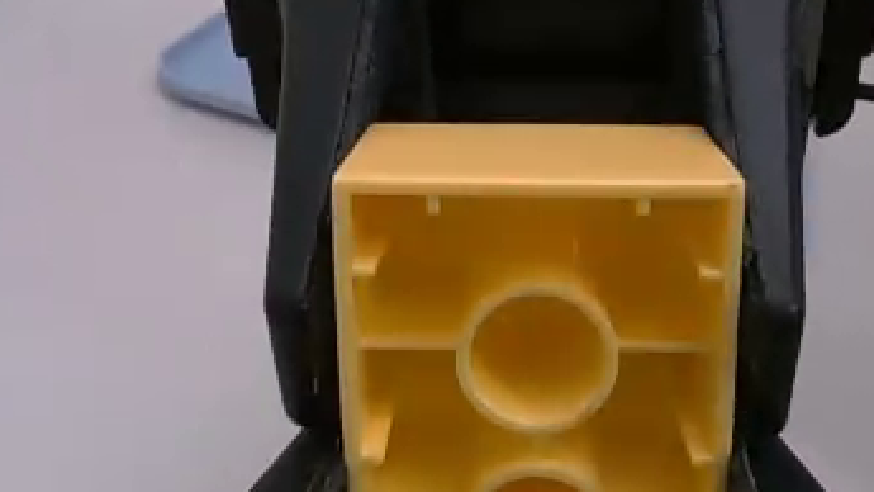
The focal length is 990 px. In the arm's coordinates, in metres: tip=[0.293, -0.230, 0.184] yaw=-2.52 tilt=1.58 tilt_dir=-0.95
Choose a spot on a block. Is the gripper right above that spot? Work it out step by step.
Block: pixel (540, 429)
Going straight down, the gripper lands at: (525, 462)
Gap right in the picture ≈ -0.001 m
Gap up in the picture ≈ -0.012 m (measured parallel to the ground, though from here the point appears above the landing spot)
Picture right, in the arm's axes = (cos(yaw), sin(yaw)) = (cos(-2.52), sin(-2.52)) = (-0.813, -0.582)
Picture up, in the arm's axes = (-sin(yaw), cos(yaw)) = (0.582, -0.813)
Move = gap right × picture right + gap up × picture up = -0.001 × (-0.813, -0.582) + (-0.012) × (0.582, -0.813) = (-0.006, 0.010) m
New position = tip + move = (0.293, -0.230) + (-0.006, 0.010) = (0.287, -0.220) m
Distance to move = √((-0.006)² + 0.010²) = 0.012 m
Lined up (within 0.02 m)? 0.012 < 0.02, so yes
